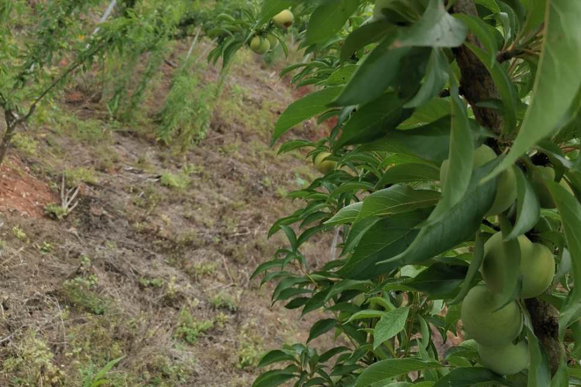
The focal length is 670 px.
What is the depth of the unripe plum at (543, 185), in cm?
54.6
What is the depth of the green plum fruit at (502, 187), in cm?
53.8
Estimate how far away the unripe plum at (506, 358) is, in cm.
64.7
